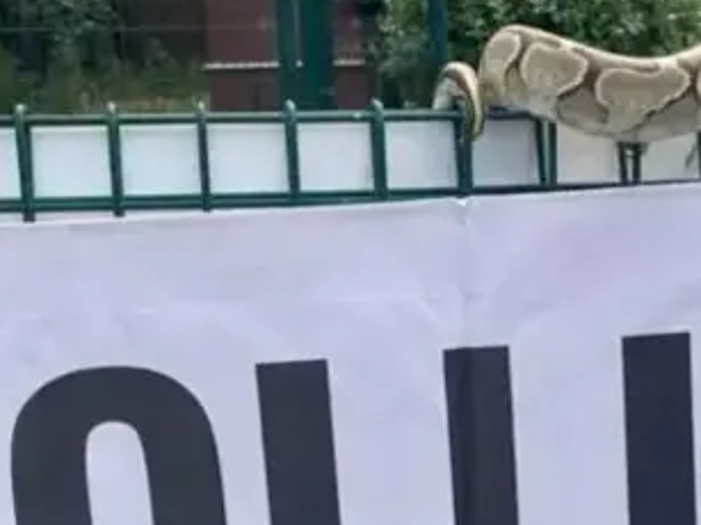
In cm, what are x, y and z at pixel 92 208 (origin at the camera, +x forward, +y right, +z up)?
(182, -28, 6)

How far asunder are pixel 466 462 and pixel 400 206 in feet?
0.96

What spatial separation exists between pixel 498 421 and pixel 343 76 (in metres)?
4.14

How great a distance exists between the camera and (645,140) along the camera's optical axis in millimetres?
1878

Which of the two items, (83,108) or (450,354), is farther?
(83,108)

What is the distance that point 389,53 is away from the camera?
12.3ft

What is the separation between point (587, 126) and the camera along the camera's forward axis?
186 cm

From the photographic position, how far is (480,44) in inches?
131

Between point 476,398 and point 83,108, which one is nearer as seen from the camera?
point 476,398

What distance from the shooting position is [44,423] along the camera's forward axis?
1.73 m

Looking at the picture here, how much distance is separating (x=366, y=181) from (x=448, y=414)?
29cm

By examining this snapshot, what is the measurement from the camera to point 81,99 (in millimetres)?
4907

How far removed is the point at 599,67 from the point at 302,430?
54 cm

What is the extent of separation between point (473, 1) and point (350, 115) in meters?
1.56

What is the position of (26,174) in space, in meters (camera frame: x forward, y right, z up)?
(1.79, -0.35, 0.09)

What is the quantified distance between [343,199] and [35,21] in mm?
3441

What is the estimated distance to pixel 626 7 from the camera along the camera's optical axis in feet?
10.1

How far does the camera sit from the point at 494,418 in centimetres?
175

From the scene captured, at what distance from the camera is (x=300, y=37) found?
4136mm

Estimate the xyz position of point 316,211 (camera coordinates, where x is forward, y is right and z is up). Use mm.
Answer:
(1685, -35, 53)

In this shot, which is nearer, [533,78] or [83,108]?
[533,78]
